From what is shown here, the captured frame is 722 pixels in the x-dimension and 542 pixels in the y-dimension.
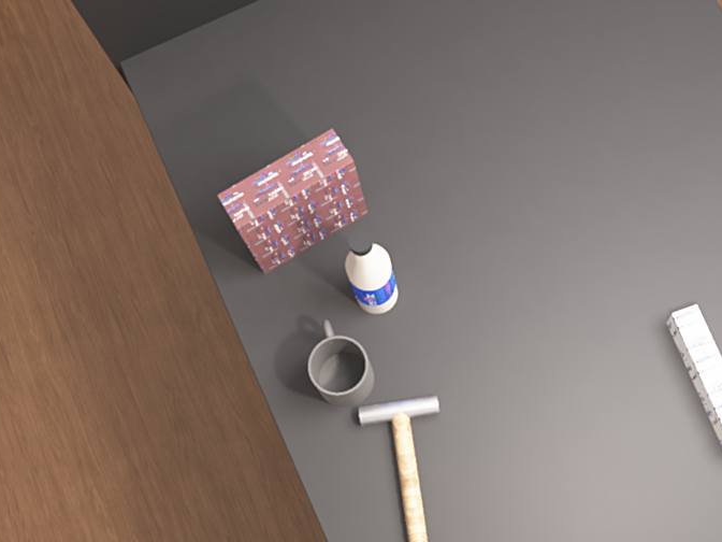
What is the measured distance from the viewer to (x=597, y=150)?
5.169ft

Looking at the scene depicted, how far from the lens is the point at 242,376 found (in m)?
2.287

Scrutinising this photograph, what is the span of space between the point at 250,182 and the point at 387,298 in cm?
25.3

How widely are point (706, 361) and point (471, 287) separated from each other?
0.344 metres

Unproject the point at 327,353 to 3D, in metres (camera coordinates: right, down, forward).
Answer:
(-0.048, 0.116, 1.488)

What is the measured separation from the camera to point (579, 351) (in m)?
1.483

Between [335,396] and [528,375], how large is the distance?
27.7cm

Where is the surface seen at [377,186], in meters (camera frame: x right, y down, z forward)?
(0.025, -0.128, 1.595)

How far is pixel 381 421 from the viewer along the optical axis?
1.463 metres

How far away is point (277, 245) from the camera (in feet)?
4.934

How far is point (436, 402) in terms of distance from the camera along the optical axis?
1456 millimetres

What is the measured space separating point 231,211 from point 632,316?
58.4 centimetres

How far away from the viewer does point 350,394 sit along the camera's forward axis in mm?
1423

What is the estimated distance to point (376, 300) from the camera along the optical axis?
147.0 centimetres

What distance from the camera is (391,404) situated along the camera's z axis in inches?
57.62

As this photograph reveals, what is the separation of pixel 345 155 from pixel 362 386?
31.3 cm

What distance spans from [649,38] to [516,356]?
551 mm

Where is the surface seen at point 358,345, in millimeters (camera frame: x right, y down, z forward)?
(-4, 101, 1431)
